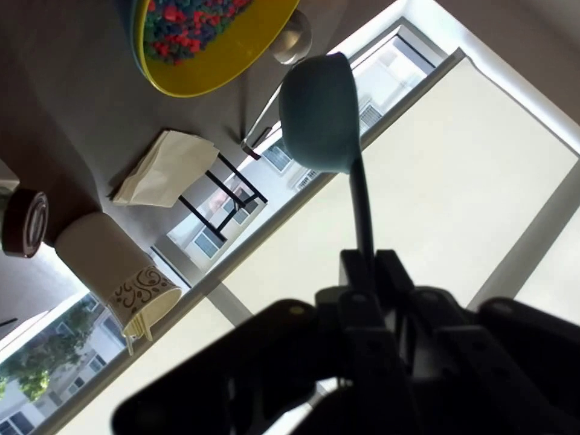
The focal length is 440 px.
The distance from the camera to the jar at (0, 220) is 27.1cm.
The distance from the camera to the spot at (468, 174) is 160.1cm.
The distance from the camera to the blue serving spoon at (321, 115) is 16.7cm.
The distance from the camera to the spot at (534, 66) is 155.0cm.
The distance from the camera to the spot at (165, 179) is 66.2cm.
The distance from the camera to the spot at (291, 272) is 137.4cm.
